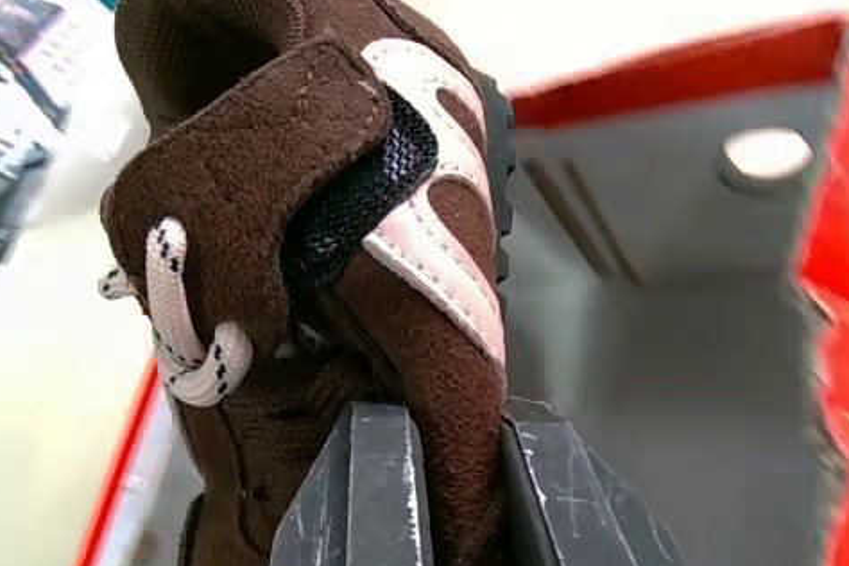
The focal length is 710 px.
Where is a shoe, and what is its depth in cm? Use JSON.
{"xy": [294, 228], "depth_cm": 9.0}
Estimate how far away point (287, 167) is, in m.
0.09
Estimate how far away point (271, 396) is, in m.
0.10
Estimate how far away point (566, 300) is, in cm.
20.8
